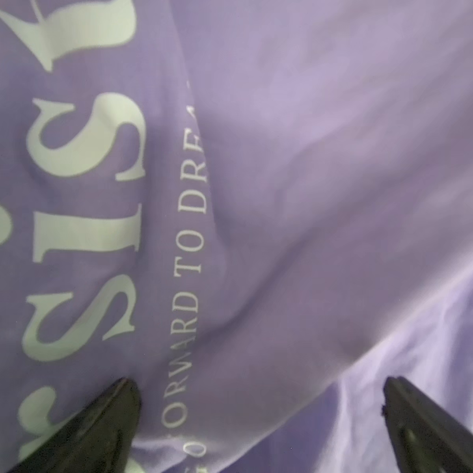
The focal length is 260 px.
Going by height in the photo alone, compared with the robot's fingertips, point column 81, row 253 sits higher.
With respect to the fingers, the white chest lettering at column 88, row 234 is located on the left.
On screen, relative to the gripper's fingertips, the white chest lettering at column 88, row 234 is higher.
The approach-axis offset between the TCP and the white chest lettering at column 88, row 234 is 0.012m.
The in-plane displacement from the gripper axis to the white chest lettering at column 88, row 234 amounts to 0.054m to the left and 0.052m up.
